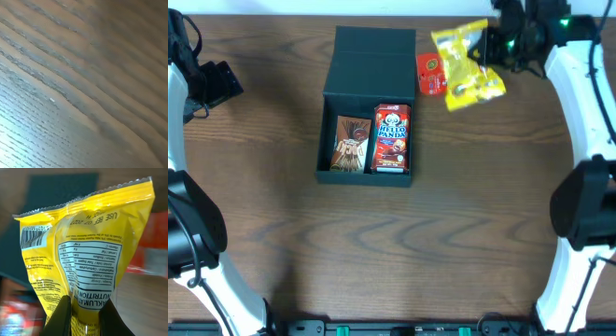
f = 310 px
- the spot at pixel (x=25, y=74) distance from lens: 23 cm.
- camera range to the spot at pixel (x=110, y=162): 24 cm.
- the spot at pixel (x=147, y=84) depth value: 23 cm.
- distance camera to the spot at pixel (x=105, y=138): 24 cm.
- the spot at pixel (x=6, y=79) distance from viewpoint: 23 cm.
